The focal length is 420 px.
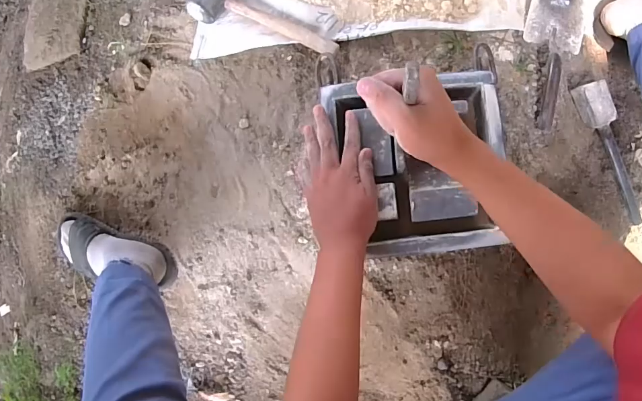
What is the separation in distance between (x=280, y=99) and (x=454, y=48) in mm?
309

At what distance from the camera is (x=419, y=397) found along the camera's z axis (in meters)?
0.655

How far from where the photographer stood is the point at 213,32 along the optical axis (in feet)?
2.325

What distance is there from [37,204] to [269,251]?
0.577 m

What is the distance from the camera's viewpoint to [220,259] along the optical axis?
2.422ft

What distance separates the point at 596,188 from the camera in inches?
23.59

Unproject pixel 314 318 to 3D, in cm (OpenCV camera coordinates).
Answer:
(-0.9, 12.2, 42.3)

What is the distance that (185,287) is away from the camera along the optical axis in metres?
0.755

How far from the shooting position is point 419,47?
2.149ft

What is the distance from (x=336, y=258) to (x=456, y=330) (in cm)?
28.8

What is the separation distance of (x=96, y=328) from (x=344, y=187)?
0.392m

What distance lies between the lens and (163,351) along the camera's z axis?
0.516 meters

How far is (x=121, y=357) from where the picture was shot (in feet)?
1.418

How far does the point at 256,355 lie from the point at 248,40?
562 mm

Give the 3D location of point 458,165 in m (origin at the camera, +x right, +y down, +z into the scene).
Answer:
(0.125, -0.033, 0.365)

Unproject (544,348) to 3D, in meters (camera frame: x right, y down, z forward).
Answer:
(0.390, 0.268, 0.628)

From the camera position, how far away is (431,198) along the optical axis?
0.526 m
